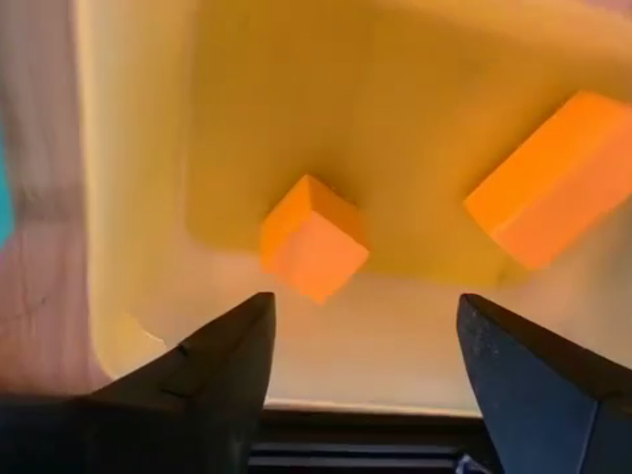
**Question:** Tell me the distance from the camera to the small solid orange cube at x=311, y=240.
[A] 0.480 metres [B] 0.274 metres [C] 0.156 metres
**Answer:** C

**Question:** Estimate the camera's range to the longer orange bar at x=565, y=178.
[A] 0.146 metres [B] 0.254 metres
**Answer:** A

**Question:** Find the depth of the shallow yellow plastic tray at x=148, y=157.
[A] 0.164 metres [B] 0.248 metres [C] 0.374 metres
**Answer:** A

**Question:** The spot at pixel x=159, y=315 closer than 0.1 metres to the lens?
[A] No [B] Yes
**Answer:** A

